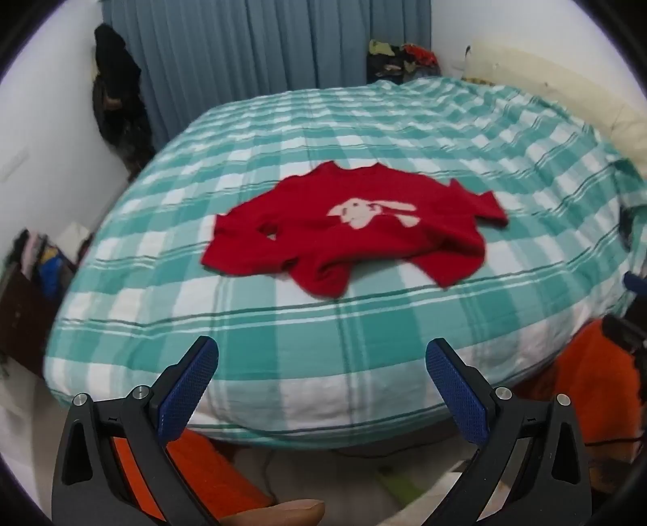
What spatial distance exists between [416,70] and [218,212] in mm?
2364

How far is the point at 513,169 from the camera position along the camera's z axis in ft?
1.857

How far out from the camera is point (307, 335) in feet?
0.974

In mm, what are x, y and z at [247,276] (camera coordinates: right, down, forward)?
(-110, 14, 365)

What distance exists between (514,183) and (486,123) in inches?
18.76

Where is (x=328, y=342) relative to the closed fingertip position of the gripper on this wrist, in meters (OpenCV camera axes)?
(0.009, 0.055, 0.160)

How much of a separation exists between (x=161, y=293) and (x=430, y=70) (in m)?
2.611

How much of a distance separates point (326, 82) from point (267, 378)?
247.3 cm

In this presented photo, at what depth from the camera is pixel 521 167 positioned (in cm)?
56.5

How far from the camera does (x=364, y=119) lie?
2.823 ft

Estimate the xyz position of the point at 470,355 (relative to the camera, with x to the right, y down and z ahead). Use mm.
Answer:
(197, 116, 273)

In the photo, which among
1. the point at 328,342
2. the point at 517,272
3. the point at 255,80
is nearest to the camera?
the point at 328,342

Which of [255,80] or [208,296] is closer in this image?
[208,296]

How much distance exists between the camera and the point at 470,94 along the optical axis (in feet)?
2.944

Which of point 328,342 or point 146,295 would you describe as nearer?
point 328,342

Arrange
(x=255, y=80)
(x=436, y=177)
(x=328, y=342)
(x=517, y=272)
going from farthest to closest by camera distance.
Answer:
1. (x=255, y=80)
2. (x=436, y=177)
3. (x=517, y=272)
4. (x=328, y=342)

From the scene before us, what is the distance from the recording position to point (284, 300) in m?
0.333

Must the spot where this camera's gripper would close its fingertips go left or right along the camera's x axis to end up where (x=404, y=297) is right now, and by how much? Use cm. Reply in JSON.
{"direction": "right", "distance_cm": 11.2}

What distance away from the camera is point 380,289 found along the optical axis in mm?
332

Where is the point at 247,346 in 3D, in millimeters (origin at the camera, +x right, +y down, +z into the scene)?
(-92, 97, 290)

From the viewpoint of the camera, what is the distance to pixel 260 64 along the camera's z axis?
168.4 cm

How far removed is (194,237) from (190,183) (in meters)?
0.260

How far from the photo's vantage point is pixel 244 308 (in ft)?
1.075

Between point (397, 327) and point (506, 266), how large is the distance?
245 millimetres

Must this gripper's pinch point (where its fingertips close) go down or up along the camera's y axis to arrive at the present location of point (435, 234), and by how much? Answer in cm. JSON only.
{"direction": "up", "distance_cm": 8.5}

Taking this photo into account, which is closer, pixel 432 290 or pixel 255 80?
pixel 432 290

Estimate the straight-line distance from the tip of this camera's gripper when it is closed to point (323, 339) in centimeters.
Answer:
17.1
